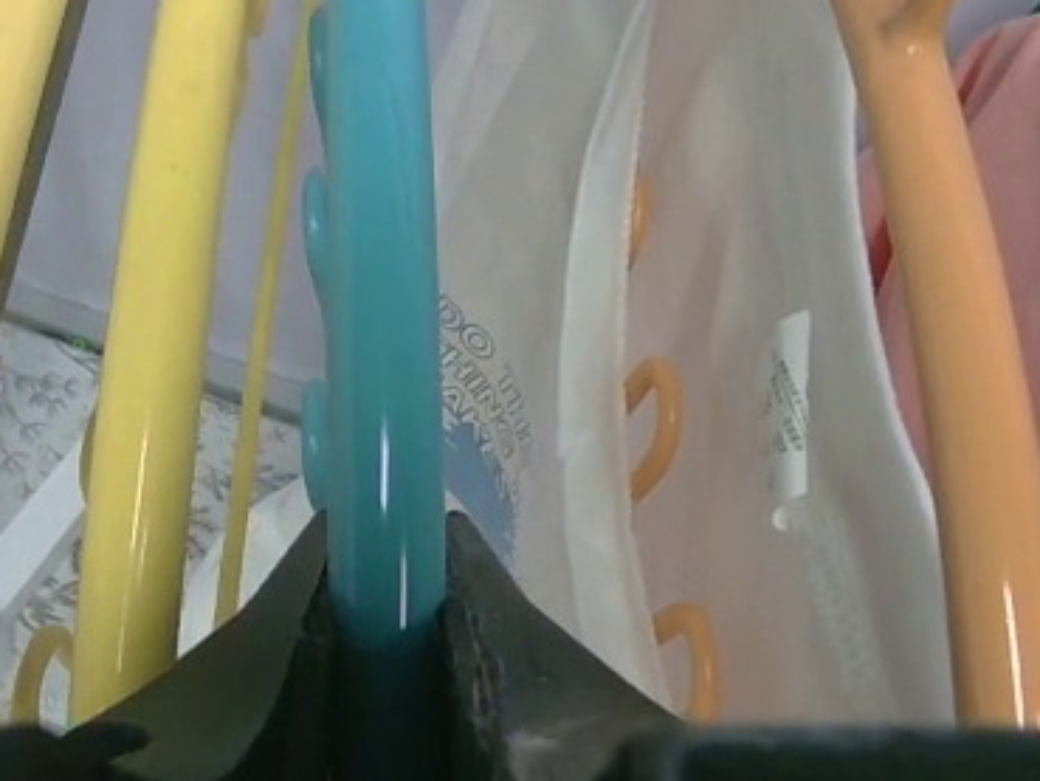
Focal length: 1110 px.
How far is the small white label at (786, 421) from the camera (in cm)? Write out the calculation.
Physical span ≈ 3.1 cm
Endpoints: (784, 528), (788, 317)
Span in pixels = √((788 - 784)² + (528 - 317)²) = 211 px
Distance = focal length × physical span / span in pixels = 1110 × 3.1 / 211 = 16.3 cm
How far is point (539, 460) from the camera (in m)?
0.210
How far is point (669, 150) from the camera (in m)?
0.210
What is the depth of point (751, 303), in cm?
17.6
